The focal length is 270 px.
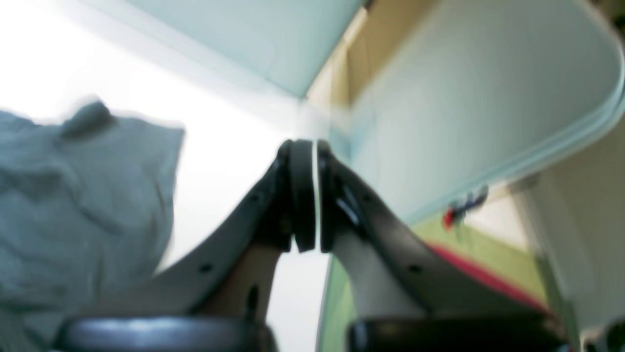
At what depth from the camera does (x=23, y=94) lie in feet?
1.205

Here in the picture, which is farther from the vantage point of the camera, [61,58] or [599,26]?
[61,58]

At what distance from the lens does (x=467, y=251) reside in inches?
29.37

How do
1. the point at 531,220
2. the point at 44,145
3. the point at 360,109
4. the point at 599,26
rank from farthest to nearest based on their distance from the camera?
the point at 531,220
the point at 360,109
the point at 44,145
the point at 599,26

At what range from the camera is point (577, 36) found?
27.8 cm

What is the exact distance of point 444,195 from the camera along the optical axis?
0.378 m

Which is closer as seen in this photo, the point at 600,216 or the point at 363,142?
the point at 363,142

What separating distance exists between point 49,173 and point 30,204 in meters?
0.044

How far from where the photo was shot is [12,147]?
33.4 cm

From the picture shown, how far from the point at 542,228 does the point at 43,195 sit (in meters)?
1.439

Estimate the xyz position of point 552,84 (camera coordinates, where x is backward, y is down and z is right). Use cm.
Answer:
(-28.9, -10.0, 26.3)

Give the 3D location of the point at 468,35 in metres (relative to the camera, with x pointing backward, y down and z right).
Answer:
(-0.427, -0.226, 0.249)

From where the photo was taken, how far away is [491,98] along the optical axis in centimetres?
35.6

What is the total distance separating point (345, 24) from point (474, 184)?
1.249ft

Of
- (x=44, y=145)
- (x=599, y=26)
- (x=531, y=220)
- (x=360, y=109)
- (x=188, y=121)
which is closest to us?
(x=599, y=26)

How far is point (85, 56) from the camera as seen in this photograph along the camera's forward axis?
44.1cm

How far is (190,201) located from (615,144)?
4.557 feet

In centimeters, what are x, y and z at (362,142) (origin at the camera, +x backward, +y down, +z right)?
(-64.5, -8.3, 11.9)

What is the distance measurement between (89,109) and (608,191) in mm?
1465

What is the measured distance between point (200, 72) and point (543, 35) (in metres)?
0.569

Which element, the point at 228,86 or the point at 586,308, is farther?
the point at 586,308

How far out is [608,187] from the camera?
2.995 feet

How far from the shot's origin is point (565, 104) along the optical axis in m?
0.274
